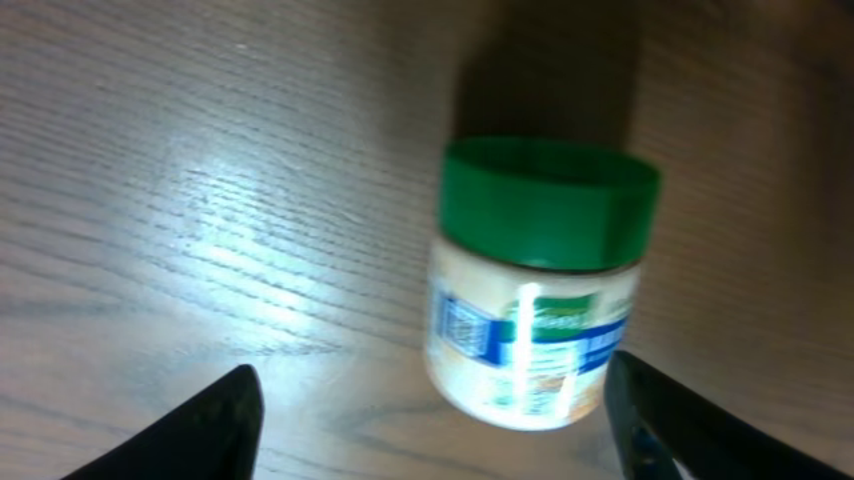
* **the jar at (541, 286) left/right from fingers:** Right by 0.031 m.
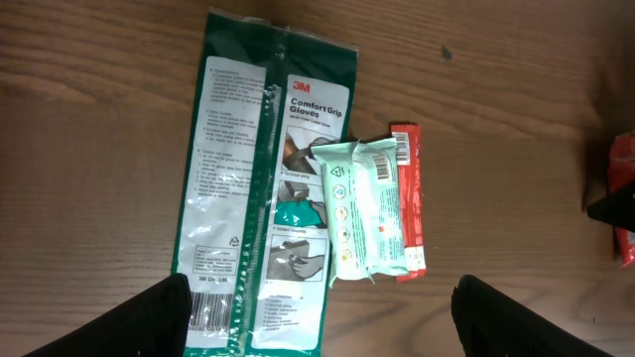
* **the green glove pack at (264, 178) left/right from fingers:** Left by 0.047 m.
